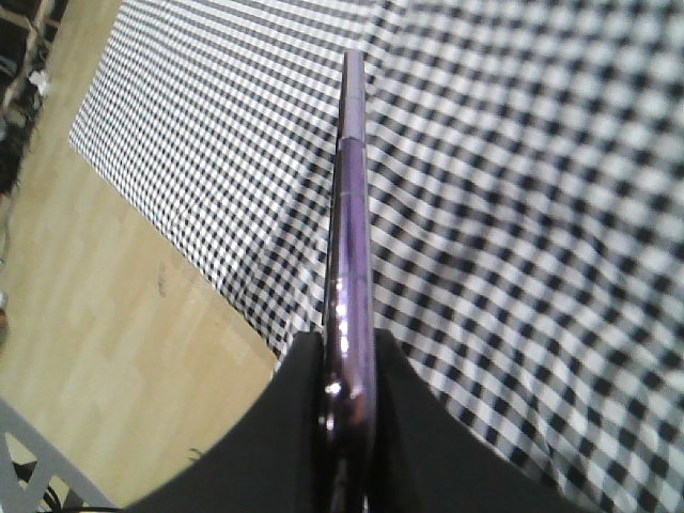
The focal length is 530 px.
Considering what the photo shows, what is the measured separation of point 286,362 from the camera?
0.320ft

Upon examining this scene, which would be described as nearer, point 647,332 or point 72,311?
point 647,332

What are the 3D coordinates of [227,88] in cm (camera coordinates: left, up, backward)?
(18.3, 23.8, -82.8)

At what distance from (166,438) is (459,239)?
146.2 cm

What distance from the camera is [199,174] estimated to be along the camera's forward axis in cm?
82.9

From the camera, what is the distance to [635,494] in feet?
0.99

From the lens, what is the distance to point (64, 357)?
7.233ft

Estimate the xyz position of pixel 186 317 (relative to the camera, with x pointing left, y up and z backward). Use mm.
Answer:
(499, -245, -1673)

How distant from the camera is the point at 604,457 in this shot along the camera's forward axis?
32.0 cm

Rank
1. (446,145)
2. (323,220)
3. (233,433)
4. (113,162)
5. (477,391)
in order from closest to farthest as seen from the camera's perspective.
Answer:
(233,433) → (477,391) → (446,145) → (323,220) → (113,162)

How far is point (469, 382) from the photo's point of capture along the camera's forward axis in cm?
38.0

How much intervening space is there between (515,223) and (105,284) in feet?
6.71

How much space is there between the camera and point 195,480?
63 millimetres

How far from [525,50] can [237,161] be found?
1.561ft

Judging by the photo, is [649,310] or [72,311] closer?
[649,310]

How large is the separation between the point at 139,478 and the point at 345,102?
5.812 ft

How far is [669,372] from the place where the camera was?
308 millimetres

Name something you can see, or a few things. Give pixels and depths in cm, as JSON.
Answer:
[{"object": "phone", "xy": [352, 192], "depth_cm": 13.2}]
